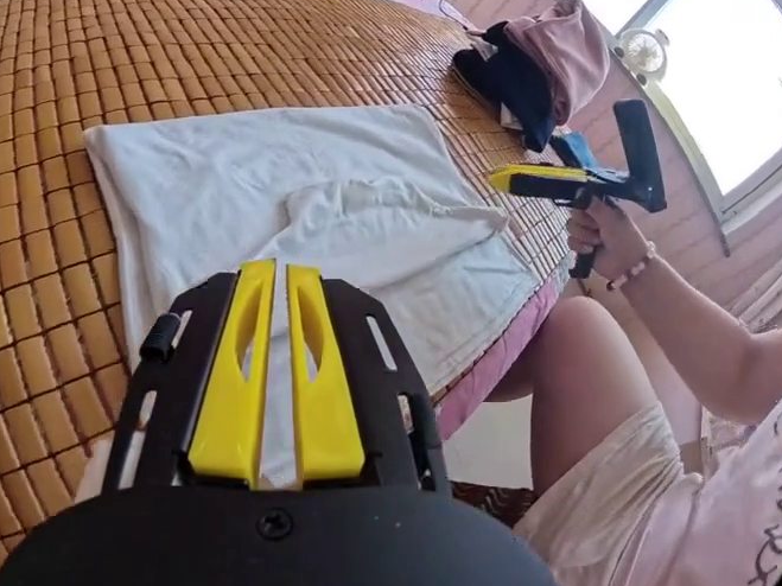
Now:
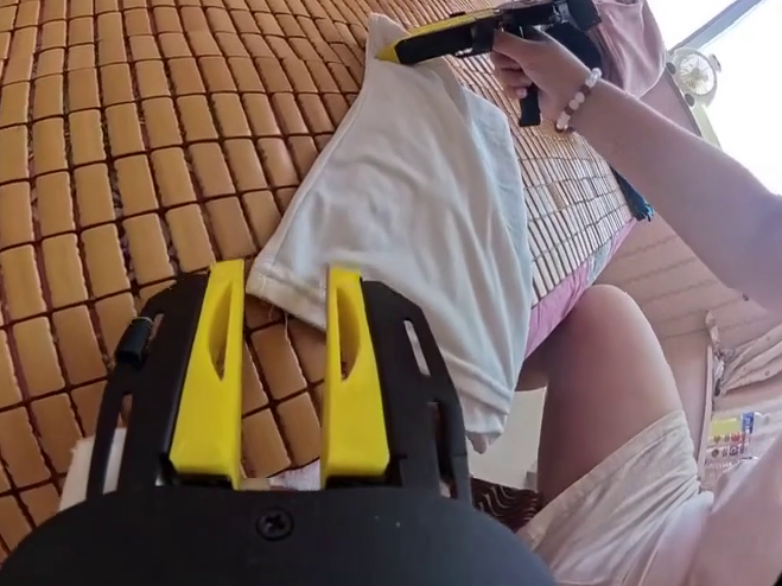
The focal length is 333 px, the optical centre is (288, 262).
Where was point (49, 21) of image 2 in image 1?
[47, 159]
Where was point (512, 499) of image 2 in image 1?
[509, 498]
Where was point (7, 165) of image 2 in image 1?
[52, 309]
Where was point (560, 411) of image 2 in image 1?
[545, 414]
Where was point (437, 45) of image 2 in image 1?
moved
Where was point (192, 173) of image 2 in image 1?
hidden
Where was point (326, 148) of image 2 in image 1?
moved
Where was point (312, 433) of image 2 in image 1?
hidden
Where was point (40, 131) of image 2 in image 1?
[72, 275]
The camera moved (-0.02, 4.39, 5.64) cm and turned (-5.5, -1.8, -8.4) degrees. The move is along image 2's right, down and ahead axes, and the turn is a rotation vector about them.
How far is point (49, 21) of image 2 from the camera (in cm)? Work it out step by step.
Same point in image 1: (47, 159)
Lens distortion: too large to triangulate
Depth by eye ≈ 17.5 cm
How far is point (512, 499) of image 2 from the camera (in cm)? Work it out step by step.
Same point in image 1: (509, 498)
Lens distortion: too large to triangulate
Depth by eye ≈ 25.2 cm
